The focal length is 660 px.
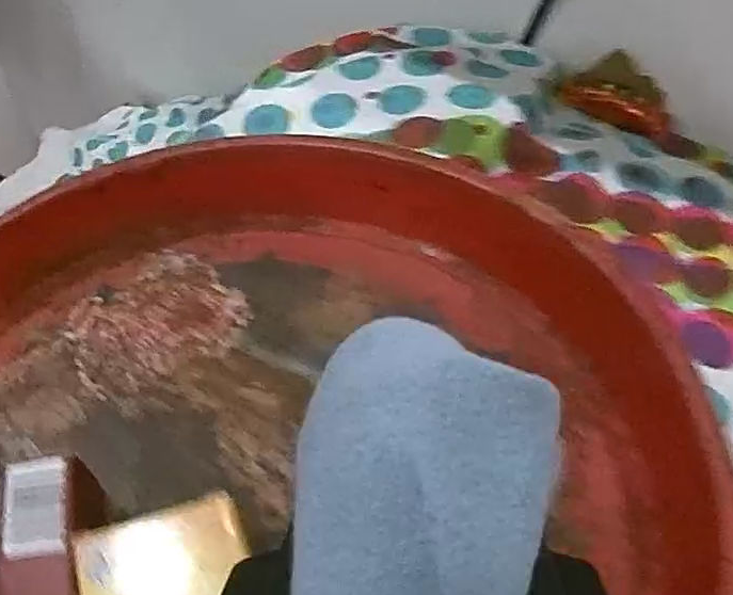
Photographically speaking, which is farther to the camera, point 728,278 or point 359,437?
point 728,278

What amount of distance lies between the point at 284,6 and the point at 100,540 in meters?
0.439

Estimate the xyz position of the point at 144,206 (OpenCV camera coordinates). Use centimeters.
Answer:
(-10.2, -4.2, 28.9)

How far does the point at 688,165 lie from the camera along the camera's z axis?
0.318m

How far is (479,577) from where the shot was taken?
0.086m

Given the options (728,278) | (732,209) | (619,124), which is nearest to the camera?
(728,278)

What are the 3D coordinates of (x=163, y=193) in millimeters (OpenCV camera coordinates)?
(-93, -48, 288)

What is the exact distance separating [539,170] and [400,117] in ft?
0.244

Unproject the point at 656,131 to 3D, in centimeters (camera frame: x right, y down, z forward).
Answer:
(16.1, -9.5, 33.5)

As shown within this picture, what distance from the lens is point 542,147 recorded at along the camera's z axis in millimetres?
327

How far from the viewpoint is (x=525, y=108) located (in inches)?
12.97

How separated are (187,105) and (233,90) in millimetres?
49

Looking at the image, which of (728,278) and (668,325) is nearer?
(668,325)

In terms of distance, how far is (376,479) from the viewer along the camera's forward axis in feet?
0.287

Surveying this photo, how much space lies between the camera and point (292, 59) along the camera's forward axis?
0.379 metres

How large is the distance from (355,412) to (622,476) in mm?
146

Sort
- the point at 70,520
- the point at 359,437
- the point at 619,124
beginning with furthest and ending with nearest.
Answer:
the point at 619,124, the point at 70,520, the point at 359,437

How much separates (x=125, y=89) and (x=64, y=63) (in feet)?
0.497

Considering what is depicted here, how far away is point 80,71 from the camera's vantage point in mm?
765

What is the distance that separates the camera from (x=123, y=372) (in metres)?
0.246

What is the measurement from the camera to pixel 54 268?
11.14 inches

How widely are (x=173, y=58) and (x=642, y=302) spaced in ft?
1.852
